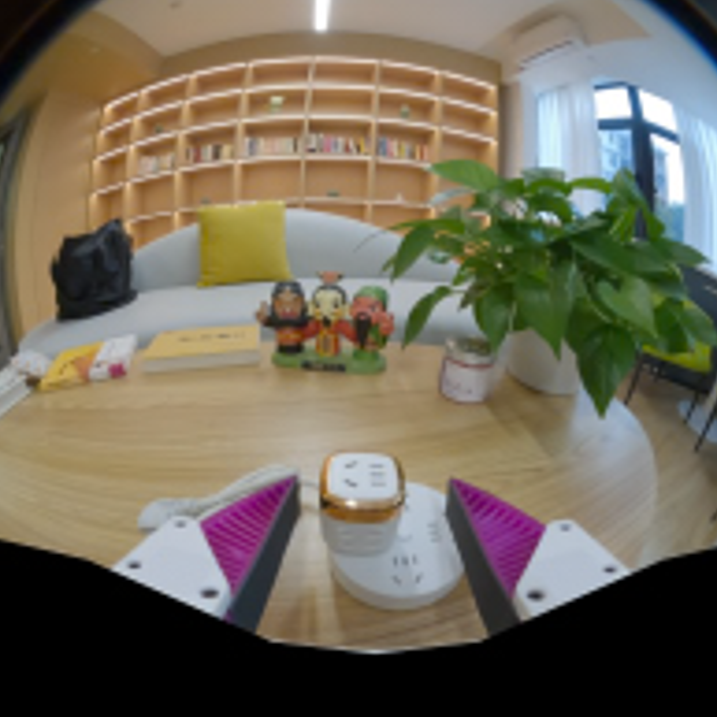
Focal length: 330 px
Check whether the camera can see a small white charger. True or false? True
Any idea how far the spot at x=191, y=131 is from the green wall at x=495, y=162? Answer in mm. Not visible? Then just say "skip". skip
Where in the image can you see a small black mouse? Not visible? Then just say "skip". skip
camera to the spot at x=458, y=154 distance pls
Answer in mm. About 2499 mm
